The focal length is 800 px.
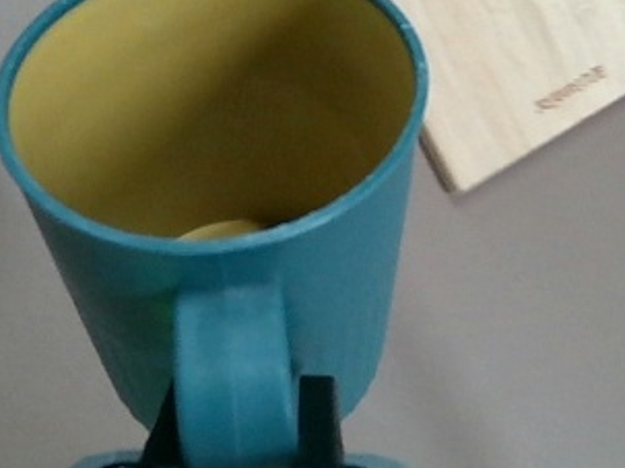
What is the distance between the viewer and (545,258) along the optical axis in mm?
571

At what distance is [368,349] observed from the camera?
17.7 centimetres

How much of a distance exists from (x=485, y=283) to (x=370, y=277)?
415 mm

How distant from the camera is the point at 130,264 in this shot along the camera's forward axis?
13.2 cm

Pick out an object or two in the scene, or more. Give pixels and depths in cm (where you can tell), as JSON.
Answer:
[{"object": "handle", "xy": [244, 442], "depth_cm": 12.4}, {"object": "cup", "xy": [225, 225]}]

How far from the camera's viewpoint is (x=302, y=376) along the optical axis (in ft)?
0.531

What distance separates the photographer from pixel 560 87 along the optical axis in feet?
1.860

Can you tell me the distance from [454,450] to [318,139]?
1.235ft

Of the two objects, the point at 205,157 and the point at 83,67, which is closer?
the point at 83,67

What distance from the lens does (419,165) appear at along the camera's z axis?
1.776 feet

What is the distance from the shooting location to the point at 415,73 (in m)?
0.155

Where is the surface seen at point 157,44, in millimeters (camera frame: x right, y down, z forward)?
(-36, -44, 182)

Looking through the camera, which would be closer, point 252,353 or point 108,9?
point 252,353

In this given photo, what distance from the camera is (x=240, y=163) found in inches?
8.77

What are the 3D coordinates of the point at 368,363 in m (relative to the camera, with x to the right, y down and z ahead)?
(0.012, 0.029, 0.183)

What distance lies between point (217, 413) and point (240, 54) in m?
0.099

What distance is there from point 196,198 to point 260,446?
4.55 inches

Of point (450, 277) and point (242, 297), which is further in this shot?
point (450, 277)
